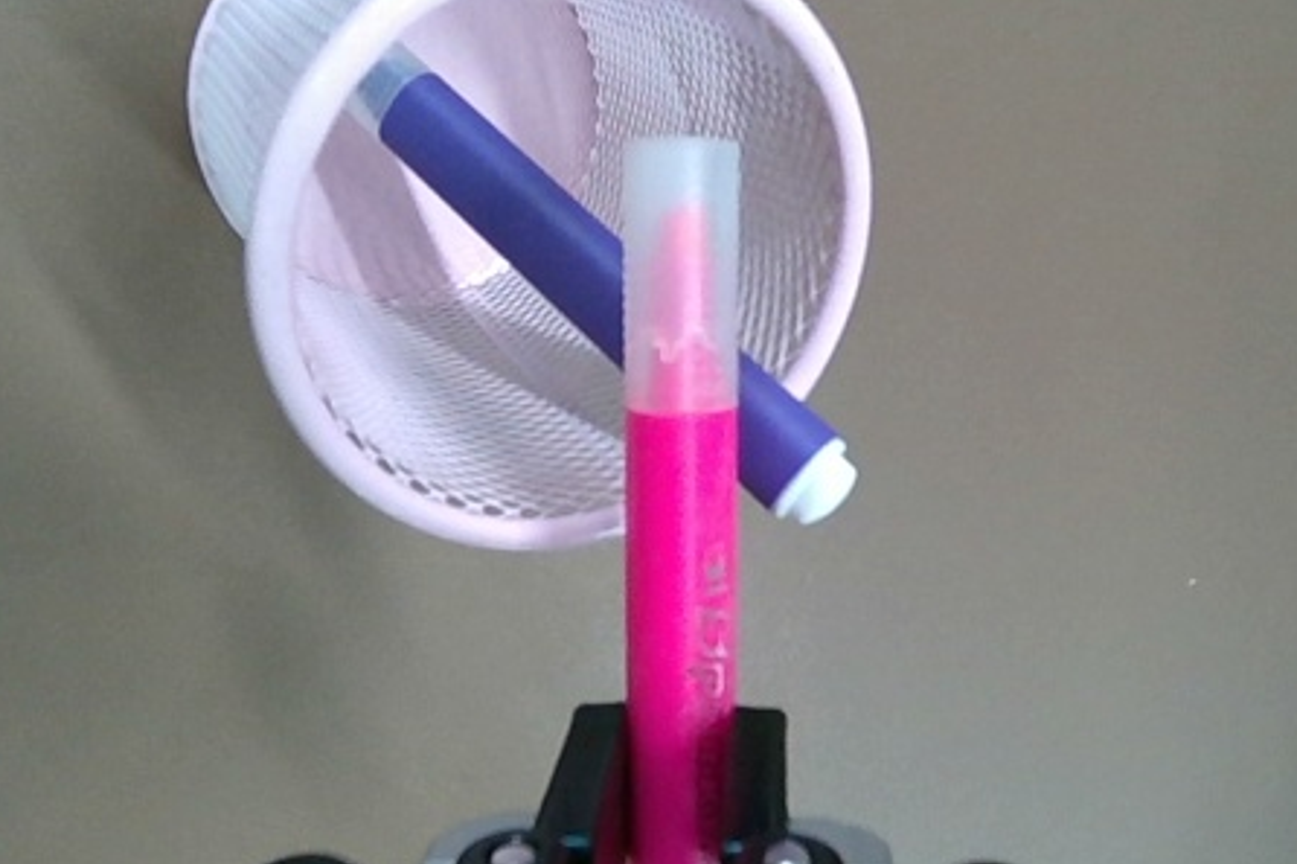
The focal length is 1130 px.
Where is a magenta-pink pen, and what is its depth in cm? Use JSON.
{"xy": [684, 176], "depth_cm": 13.6}
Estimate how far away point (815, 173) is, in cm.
17.9
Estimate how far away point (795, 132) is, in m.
0.179
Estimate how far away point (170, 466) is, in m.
0.233
